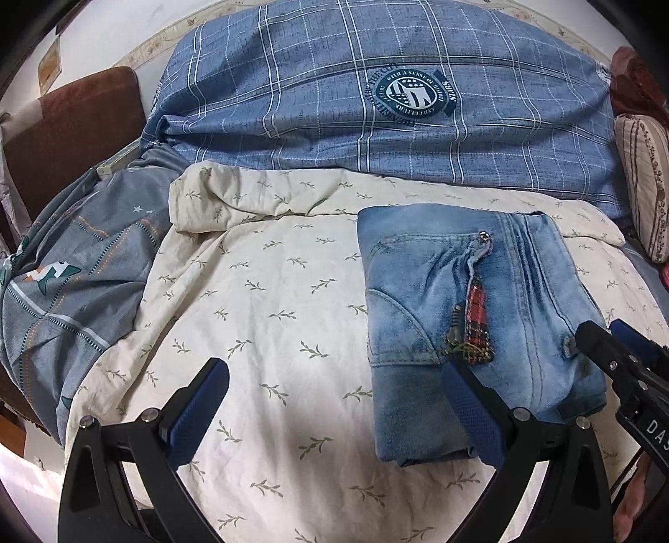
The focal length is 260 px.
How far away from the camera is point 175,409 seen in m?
0.067

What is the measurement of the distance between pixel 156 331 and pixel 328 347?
0.186m

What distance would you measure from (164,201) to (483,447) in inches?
18.92

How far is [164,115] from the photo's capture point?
13.06 inches

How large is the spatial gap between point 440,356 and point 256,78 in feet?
1.726

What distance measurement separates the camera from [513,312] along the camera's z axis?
0.145m

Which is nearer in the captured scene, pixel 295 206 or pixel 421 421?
pixel 421 421

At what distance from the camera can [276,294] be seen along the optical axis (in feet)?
0.841

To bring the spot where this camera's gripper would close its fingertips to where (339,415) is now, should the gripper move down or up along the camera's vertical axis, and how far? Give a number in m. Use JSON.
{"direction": "down", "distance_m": 0.059}

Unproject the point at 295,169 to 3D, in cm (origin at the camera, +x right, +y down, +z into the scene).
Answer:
(-6.5, -20.2, 40.6)

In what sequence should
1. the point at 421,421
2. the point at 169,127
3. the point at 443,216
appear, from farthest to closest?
the point at 169,127 → the point at 443,216 → the point at 421,421

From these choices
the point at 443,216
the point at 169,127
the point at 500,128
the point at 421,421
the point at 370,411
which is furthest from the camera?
the point at 169,127

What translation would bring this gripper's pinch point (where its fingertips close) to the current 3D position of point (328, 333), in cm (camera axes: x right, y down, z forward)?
(-0.4, 0.5, 8.7)

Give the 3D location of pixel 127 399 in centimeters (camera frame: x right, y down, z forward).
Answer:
(-20.8, 11.4, 17.8)

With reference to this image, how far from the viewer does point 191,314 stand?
0.818 ft

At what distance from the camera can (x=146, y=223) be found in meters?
0.278

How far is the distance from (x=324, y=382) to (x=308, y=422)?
3.4 cm

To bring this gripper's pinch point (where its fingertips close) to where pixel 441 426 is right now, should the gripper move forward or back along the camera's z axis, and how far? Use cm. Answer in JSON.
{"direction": "back", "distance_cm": 2.1}

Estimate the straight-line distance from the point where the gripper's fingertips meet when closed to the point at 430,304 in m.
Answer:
0.069

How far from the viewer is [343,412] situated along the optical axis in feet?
0.563

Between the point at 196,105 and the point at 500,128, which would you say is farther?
the point at 196,105

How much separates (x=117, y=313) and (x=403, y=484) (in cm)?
33.4

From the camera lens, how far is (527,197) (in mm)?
328

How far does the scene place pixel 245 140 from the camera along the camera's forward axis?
1.243 feet

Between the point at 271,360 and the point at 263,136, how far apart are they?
0.366m

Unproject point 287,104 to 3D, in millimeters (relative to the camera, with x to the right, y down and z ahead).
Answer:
(-79, -314, 353)

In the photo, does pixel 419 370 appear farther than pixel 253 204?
No
